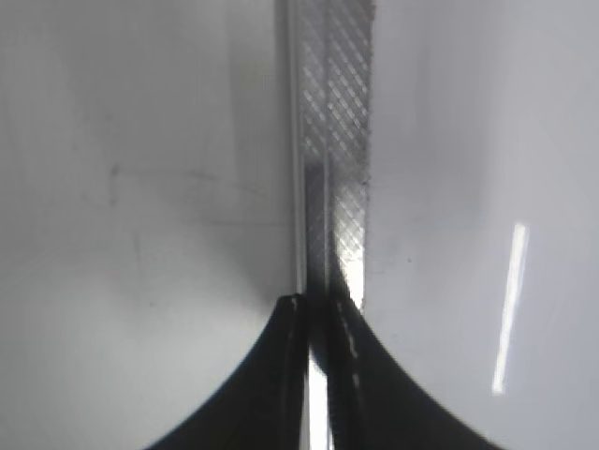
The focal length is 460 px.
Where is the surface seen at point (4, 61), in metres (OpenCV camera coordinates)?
(-0.061, -0.031, 0.096)

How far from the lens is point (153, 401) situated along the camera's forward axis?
0.13 m

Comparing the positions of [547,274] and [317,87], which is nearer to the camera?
[317,87]

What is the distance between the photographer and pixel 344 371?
0.273 feet

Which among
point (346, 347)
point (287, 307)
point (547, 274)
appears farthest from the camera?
point (547, 274)

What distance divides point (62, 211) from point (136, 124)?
27mm

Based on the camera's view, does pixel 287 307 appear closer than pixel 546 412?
Yes

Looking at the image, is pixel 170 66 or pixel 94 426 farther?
pixel 94 426

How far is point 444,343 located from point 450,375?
0.040ft

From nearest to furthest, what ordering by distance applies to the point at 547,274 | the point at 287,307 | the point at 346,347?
1. the point at 346,347
2. the point at 287,307
3. the point at 547,274

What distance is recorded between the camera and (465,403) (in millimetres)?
145

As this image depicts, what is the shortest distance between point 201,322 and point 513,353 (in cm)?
9.4

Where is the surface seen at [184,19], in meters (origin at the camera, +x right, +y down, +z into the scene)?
(-0.024, -0.041, 0.099)

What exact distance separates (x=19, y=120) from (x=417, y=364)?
0.12 m

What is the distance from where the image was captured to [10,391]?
0.12m

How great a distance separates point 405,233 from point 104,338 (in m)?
0.08

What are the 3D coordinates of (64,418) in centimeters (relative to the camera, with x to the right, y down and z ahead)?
(-6.4, 5.7, 12.7)

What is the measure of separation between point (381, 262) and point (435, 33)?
5.8 cm

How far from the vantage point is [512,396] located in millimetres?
147

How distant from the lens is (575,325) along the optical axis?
5.55 inches

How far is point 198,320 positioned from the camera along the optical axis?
4.86 inches

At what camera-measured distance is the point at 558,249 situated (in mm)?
130

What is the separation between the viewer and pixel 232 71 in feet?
0.34
